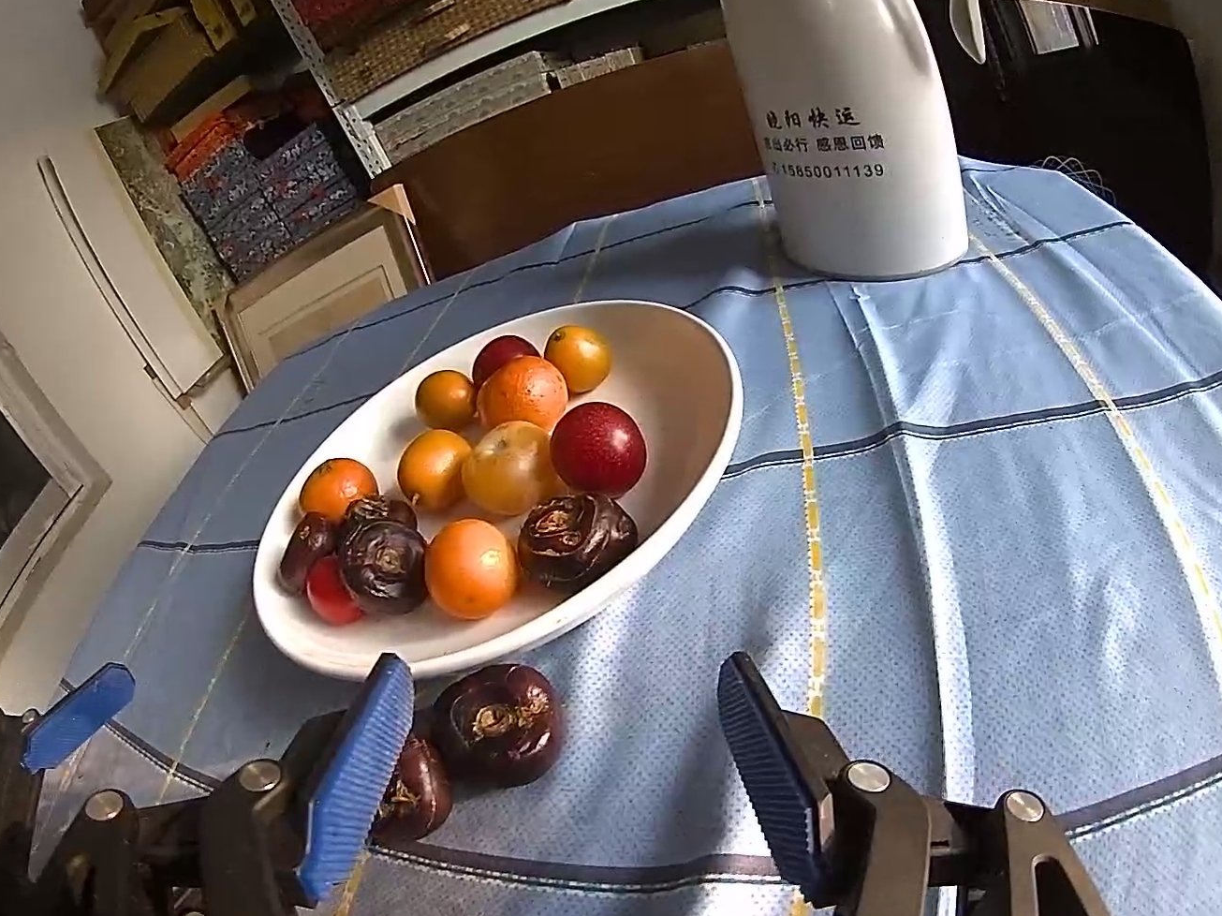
what move in the camera's directions, left/right, up/down and forward/back, gets the white plate at (675, 377) to where the white thermos jug at (842, 86) is?
Right 9.8 cm, up 16.8 cm and back 5.0 cm.
Is the orange at (472, 577) less broad than 2 cm?
No.
Direction check: does moving the orange at (472, 577) to the white thermos jug mean going left or right in the image?
Right.
To put the orange at (472, 577) at the white plate at (675, 377), which way in the frame must it move? Answer with up or down.
Up.
